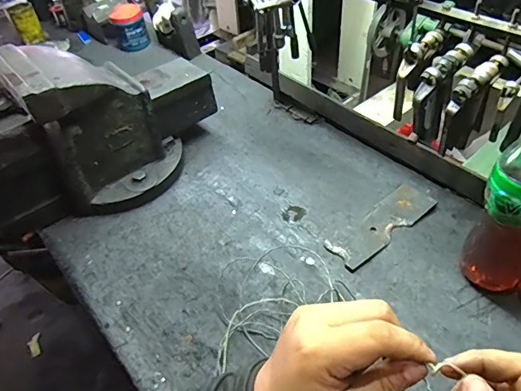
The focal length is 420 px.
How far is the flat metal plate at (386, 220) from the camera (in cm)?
71.3
